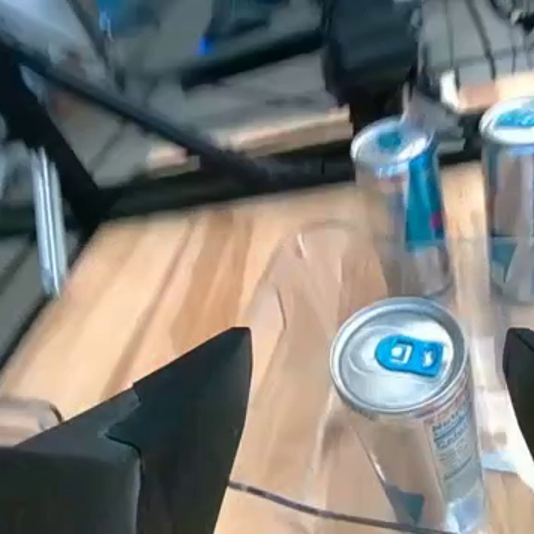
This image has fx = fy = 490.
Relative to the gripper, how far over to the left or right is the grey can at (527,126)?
Right: 100 mm.
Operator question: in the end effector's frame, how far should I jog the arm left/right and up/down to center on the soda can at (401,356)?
Right: 15 mm; down: 39 mm.
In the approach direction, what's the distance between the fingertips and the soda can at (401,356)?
63 mm.
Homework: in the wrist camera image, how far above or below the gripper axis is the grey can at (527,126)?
Up: 33 mm.
